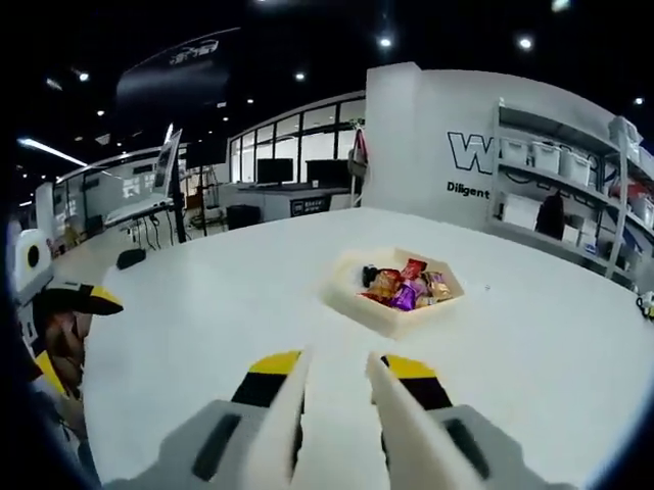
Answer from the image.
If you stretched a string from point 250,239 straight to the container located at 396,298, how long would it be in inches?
17.1 inches
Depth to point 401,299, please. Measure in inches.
10.5 inches
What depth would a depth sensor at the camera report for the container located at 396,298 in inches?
10.5 inches
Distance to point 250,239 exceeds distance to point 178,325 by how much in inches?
13.3 inches
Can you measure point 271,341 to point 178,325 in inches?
5.3 inches
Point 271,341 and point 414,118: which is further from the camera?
point 414,118
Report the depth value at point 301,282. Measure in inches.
13.7 inches
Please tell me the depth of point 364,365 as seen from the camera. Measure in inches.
7.5 inches
